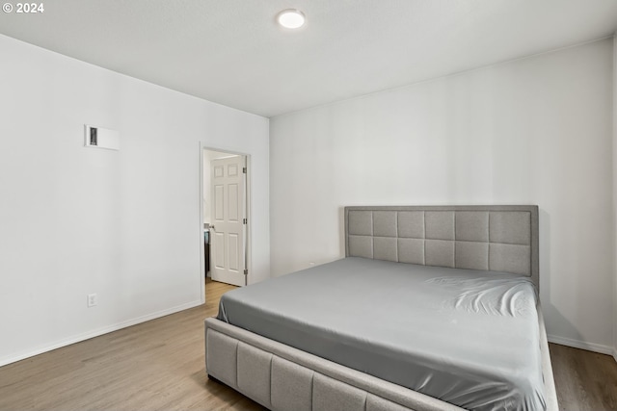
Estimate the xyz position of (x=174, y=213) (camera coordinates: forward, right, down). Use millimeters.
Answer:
(3590, -1537, 88)

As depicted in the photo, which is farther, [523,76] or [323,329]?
[523,76]

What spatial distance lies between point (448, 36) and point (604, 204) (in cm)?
184

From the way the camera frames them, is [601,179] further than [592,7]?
Yes

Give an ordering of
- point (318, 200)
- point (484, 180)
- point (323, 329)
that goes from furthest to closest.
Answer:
point (318, 200) → point (484, 180) → point (323, 329)

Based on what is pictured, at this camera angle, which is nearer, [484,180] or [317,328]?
[317,328]

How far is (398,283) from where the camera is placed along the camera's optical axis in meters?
2.50

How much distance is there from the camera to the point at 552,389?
1.43 metres

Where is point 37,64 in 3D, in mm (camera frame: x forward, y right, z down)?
(2576, -2226, -1163)

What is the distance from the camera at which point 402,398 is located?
4.45 feet

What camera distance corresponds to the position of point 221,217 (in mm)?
4949

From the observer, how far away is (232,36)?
2.42 m

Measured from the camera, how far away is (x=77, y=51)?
8.73ft

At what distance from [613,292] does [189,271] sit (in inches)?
159

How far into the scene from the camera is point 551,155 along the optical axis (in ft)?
8.91

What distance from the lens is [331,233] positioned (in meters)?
4.12

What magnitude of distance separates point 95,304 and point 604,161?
457 cm

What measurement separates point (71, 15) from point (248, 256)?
3.25m

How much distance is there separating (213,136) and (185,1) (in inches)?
82.0

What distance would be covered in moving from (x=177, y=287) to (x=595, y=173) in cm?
418

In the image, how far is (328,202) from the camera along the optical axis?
4145 millimetres

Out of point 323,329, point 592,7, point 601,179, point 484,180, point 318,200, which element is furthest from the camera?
point 318,200

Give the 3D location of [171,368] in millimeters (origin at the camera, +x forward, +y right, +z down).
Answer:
(2354, -1030, 1221)
